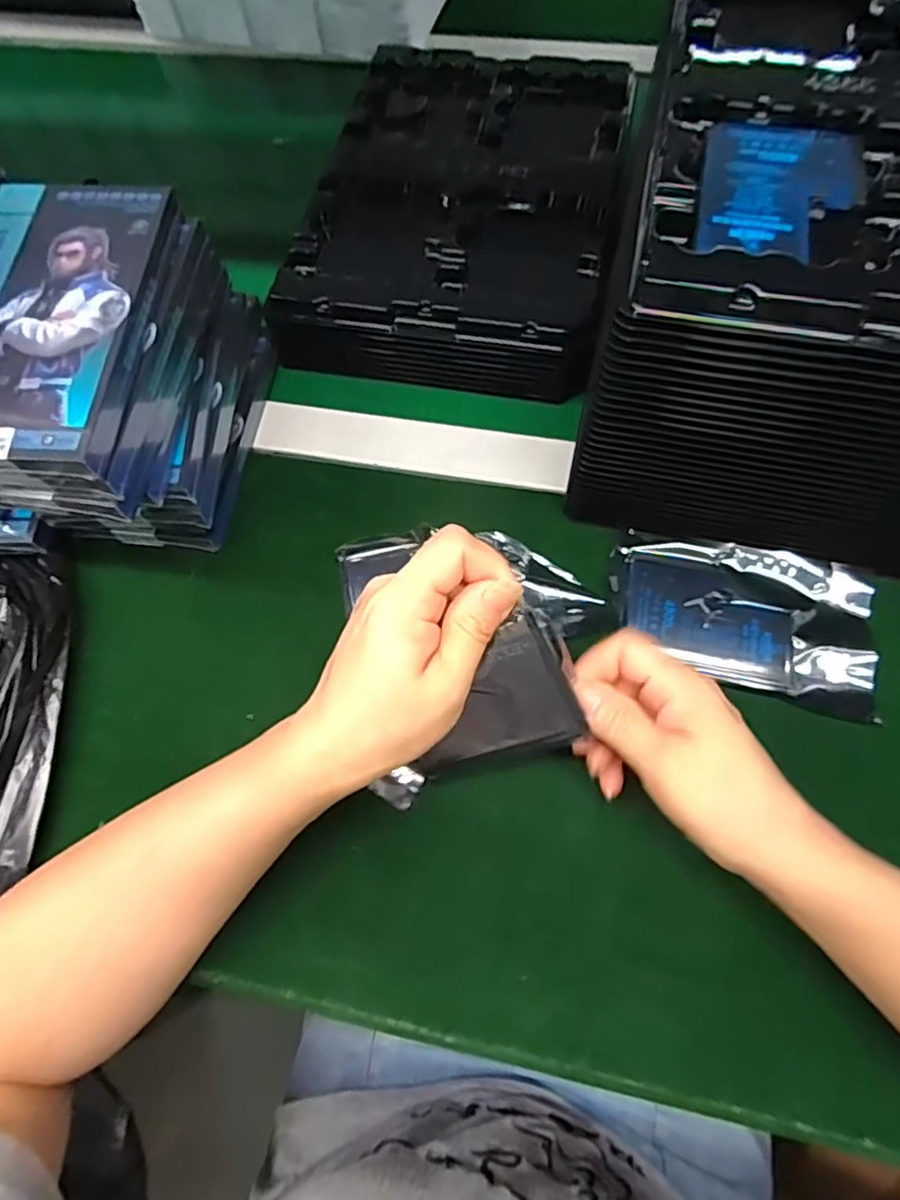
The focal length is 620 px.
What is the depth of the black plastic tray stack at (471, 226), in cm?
45.7
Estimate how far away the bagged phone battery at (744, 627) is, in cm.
34.7
